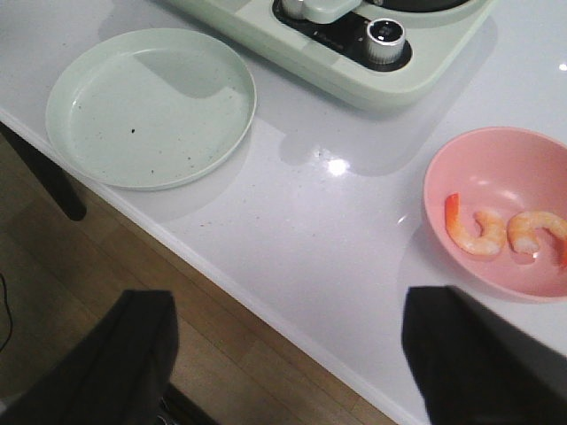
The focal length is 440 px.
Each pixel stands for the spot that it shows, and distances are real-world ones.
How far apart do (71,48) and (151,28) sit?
0.273 ft

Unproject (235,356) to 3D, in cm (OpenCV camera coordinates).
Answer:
(-10.9, 36.8, 104.4)

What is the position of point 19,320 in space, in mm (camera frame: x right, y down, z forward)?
(-657, 299, 1107)

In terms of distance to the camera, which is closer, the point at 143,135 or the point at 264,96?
the point at 143,135

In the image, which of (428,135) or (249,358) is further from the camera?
(249,358)

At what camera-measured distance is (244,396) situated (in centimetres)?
100.2

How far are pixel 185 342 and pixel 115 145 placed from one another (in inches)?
31.04

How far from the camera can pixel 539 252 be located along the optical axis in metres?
0.333

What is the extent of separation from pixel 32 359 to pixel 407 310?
47.15 inches

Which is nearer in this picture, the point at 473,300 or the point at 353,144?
the point at 473,300

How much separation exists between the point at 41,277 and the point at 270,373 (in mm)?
656

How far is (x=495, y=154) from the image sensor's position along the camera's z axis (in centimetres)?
34.1

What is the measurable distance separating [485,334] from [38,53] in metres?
0.498

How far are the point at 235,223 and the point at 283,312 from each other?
82 mm

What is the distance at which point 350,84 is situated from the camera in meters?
0.359

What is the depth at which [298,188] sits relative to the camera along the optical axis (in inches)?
14.65

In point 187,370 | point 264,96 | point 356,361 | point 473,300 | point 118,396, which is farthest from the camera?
point 187,370

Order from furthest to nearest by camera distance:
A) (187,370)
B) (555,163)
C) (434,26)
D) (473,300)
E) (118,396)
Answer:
1. (187,370)
2. (434,26)
3. (555,163)
4. (473,300)
5. (118,396)

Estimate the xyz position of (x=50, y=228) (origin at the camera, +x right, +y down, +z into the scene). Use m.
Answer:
(-0.641, 0.074, 1.224)

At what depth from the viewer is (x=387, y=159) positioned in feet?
1.268

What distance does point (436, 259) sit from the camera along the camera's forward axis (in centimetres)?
34.3

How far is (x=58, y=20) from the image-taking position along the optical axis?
473mm

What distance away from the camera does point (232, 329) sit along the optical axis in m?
1.072
